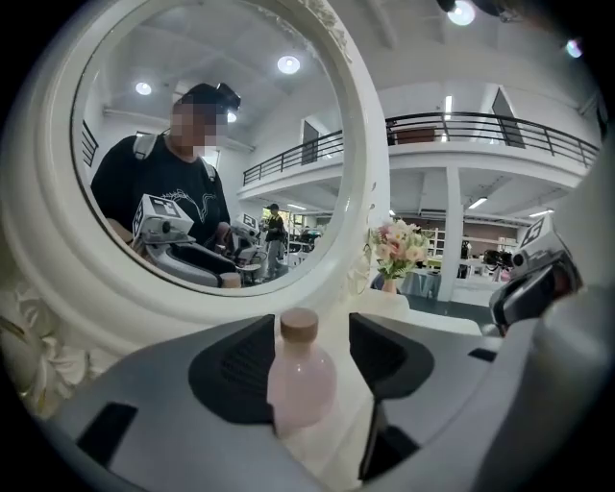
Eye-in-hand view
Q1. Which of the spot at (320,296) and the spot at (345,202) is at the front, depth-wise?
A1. The spot at (320,296)

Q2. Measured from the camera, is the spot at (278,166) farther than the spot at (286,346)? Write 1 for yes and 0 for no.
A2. 1

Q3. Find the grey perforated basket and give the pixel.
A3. The camera can't see the grey perforated basket from here.

